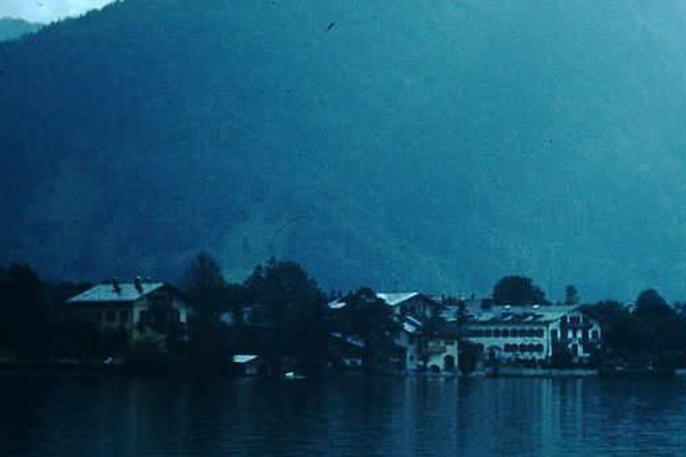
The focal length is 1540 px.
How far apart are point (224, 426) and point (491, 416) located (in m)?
18.1

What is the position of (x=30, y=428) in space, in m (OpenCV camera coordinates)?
(-11.44, 7.31, 56.26)

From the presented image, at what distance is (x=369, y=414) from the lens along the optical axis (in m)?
71.7

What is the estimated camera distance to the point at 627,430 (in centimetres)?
6161

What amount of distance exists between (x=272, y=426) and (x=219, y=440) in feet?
28.0

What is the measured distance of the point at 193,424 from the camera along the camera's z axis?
6072 centimetres

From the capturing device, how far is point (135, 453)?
1770 inches

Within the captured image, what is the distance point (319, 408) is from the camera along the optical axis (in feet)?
257

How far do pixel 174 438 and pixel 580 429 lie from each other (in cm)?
1864

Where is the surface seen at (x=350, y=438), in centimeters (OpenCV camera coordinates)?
(26, 732, 5340)

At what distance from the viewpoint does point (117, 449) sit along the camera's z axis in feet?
152

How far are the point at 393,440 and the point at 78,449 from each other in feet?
38.9

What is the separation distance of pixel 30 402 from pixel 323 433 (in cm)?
2579

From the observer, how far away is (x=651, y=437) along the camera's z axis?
57.1 meters

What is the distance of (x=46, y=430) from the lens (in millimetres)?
54843

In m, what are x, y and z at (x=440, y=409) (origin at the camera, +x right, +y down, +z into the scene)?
(5.04, 9.39, 79.56)

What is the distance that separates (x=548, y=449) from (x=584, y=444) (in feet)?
11.1

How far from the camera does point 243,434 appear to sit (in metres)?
54.5
